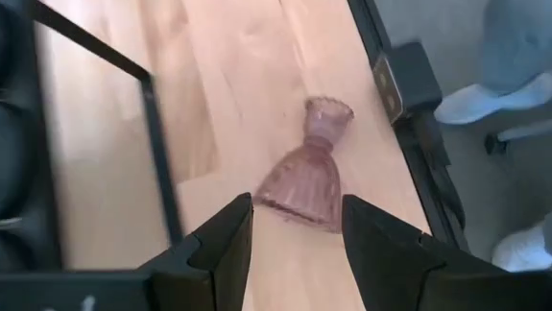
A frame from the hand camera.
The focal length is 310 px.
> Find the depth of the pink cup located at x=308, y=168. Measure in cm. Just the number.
22
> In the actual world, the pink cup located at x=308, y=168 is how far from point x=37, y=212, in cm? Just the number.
16
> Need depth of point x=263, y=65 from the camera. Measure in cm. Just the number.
28
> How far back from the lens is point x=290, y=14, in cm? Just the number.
28
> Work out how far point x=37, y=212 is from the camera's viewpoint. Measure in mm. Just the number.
157
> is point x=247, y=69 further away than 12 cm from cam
Yes.
